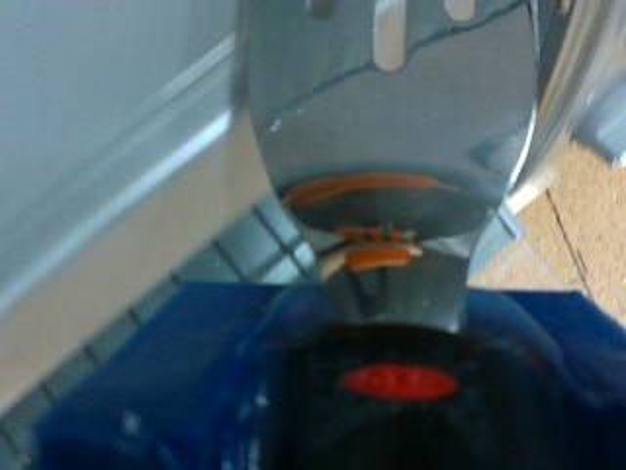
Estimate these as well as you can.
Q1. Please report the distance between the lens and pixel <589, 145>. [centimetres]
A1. It's about 24.9 centimetres away.

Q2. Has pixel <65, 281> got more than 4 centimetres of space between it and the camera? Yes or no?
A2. yes

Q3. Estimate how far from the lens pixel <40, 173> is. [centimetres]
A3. It's about 9.7 centimetres away.

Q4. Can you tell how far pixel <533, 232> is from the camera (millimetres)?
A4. Depth: 355 millimetres.

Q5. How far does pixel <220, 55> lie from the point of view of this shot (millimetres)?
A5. Pixel <220, 55> sits about 99 millimetres away.

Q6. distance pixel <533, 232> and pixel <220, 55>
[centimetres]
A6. Estimated: 29.3 centimetres.

